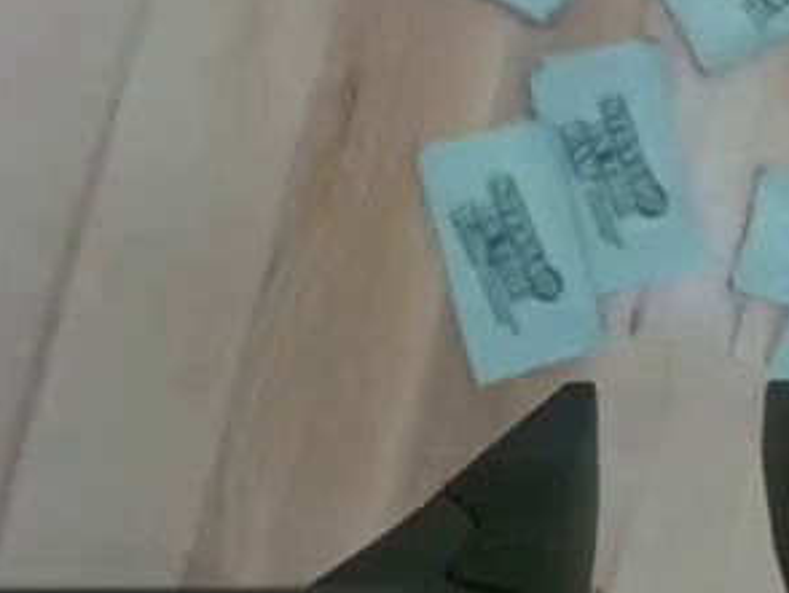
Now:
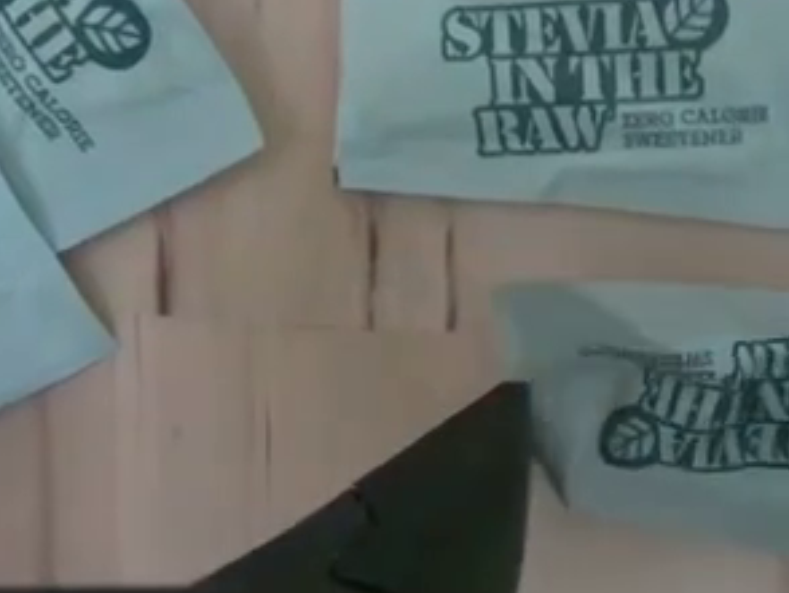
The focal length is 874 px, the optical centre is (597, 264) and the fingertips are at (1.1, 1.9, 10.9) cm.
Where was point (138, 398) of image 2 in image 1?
[607, 373]
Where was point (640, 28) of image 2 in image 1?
out of view
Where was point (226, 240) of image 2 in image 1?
[671, 305]
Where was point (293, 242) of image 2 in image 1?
[702, 311]
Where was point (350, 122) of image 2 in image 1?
[744, 260]
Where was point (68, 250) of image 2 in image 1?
[599, 295]
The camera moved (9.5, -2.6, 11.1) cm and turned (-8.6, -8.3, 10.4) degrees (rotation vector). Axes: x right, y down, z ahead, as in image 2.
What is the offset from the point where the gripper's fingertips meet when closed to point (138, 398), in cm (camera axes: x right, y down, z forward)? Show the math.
In image 1: (607, 373)
Lens distortion: small
With the camera's turn undone = (607, 373) rotated by (8.6, 8.3, -10.4) degrees = (742, 227)
Disparity in x = 742 − 138 = 604 px
Pixels from centre = 742 − 597 = 145 px
Depth = (focal length × move right − pixels from centre × move ahead) ÷ disparity = (874 × 9.5 − 145 × 11.1) ÷ 604 = (8303 − 1609.5) ÷ 604 = 6693.5 ÷ 604 = 11.1 cm
Right of the camera = (x − centre x) × depth ÷ focal length = (138 − 597) × 11.1 ÷ 874 = -5.8 cm
Down from the camera = (y − centre y) × depth ÷ focal length = (398 − 264) × 11.1 ÷ 874 = 1.7 cm
Offset = (right, down, depth) − fingertips = (-5.8, 1.7, 11.1) − (1.1, 1.9, 10.9) = (-6.9, -0.2, 0.2) cm
Between the fingers? no
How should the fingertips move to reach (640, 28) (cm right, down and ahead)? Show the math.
In image 1: out of view, so can't triangulate
Estimated depth ≈ 10.1 cm
Right of the camera = (x − centre x) × depth ÷ focal length = (640 − 597) × 10.1 ÷ 874 = 0.5 cm
Down from the camera = (y − centre y) × depth ÷ focal length = (28 − 264) × 10.1 ÷ 874 = -2.7 cm
Offset = (right, down, depth) − fingertips = (0.5, -2.7, 10.1) − (1.1, 1.9, 10.9) = (-0.6, -4.6, -0.8) cm
Between the fingers? no
